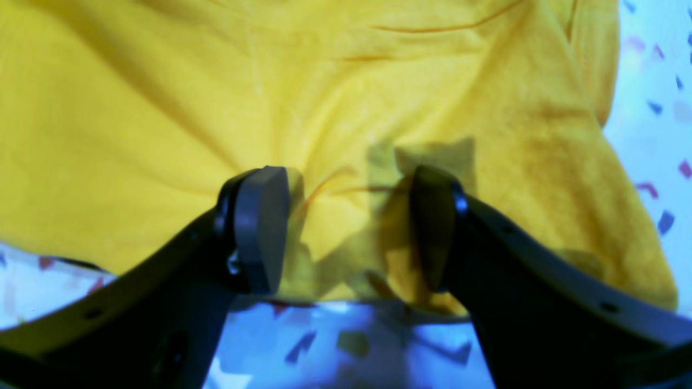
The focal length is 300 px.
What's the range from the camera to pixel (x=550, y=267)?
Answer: Around 6.2 cm.
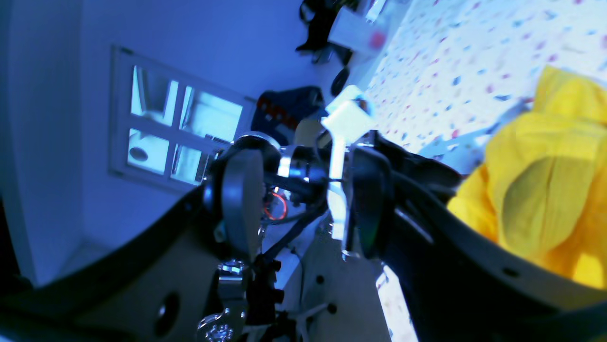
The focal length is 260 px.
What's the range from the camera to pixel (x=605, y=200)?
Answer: Around 17.6 cm.
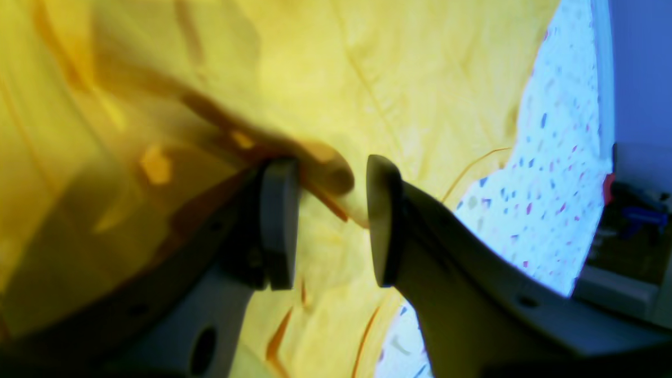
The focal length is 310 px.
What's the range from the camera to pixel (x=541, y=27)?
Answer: Around 23.7 cm.
